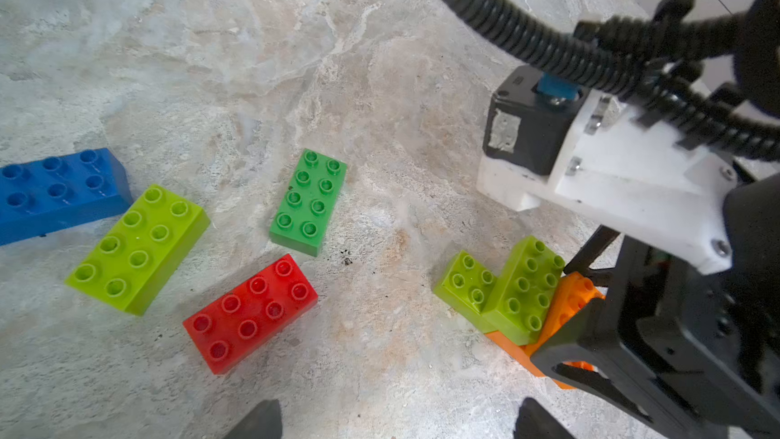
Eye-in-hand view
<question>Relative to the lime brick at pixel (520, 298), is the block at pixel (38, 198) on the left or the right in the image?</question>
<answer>left</answer>
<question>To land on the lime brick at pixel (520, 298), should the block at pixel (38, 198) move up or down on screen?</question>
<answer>down</answer>
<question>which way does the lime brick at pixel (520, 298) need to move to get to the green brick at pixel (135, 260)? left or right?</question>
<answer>left</answer>
